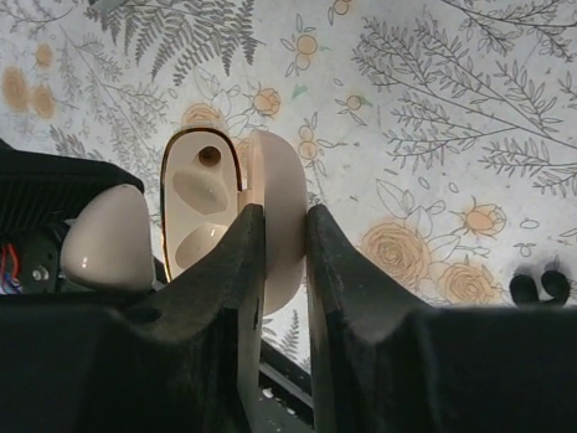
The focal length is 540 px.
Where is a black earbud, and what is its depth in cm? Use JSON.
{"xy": [556, 283], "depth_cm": 25.0}
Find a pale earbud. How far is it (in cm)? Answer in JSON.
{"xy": [107, 248], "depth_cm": 8.5}
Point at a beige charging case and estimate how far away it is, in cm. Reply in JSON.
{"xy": [205, 199], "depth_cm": 15.5}
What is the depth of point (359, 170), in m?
0.30
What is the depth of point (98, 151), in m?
0.42
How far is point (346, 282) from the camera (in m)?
0.09
